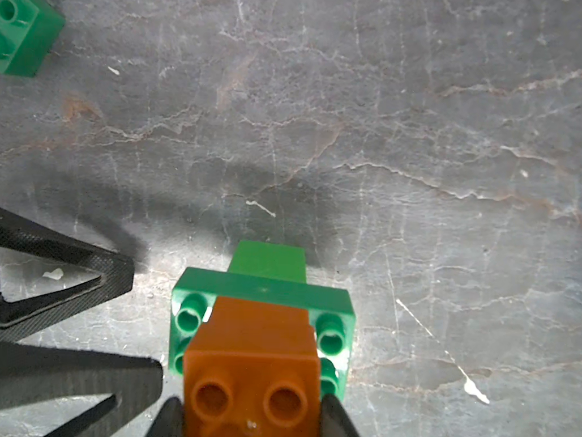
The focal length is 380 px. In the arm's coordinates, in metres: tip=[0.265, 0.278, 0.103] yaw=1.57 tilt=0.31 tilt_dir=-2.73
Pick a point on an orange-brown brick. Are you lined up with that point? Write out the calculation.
Orange-brown brick: at (252, 366)
Spot straight below the gripper: (253, 413)
Error right in the image ≈ 0.000 m
Error up in the image ≈ 0.016 m
Image right, in the arm's axes = (cos(yaw), sin(yaw)) = (cos(1.57), sin(1.57)) = (0.001, 1.000)
Image up, in the arm's axes = (-sin(yaw), cos(yaw)) = (-1.000, 0.001)
Move = error right × image right + error up × image up = 0.000 × (0.001, 1.000) + 0.016 × (-1.000, 0.001) = (-0.016, 0.000) m
Target = tip + move = (0.265, 0.278) + (-0.016, 0.000) = (0.249, 0.278) m
Distance to move = √((-0.016)² + 0.000²) = 0.016 m
Lined up (within 0.02 m)? 0.016 < 0.02, so yes
